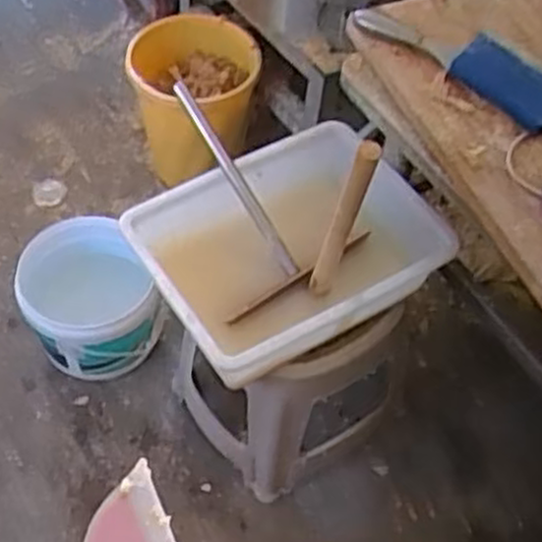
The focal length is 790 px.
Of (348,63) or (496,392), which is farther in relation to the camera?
(496,392)

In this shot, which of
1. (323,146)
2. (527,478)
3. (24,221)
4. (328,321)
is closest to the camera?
(328,321)

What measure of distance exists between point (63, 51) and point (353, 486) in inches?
47.35

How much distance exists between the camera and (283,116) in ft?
4.69

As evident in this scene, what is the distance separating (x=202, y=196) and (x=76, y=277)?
33.2 centimetres

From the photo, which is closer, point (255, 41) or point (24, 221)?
point (255, 41)

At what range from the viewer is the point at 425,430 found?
128.4cm

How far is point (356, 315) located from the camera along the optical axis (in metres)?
0.92

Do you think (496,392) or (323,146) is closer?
(323,146)

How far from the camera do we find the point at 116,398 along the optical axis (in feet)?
4.31

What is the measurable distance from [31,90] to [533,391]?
119.3cm

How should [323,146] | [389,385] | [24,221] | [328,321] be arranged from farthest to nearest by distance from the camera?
1. [24,221]
2. [389,385]
3. [323,146]
4. [328,321]

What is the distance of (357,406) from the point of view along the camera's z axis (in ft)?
4.20

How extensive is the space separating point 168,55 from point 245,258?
1.915ft

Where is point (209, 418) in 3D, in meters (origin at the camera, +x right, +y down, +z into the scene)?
(-0.099, 0.235, 1.236)

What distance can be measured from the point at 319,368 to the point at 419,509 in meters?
0.37

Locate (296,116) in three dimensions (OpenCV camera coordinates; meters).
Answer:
(0.043, -0.266, 1.382)

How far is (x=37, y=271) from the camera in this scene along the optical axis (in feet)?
4.09

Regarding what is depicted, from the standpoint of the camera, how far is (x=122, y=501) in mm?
397

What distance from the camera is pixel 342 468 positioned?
4.126 feet

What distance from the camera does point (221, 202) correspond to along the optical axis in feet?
3.41

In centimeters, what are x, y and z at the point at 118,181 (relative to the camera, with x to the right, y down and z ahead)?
(-30.7, -18.0, 157.9)

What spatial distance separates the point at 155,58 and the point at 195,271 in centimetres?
56.2
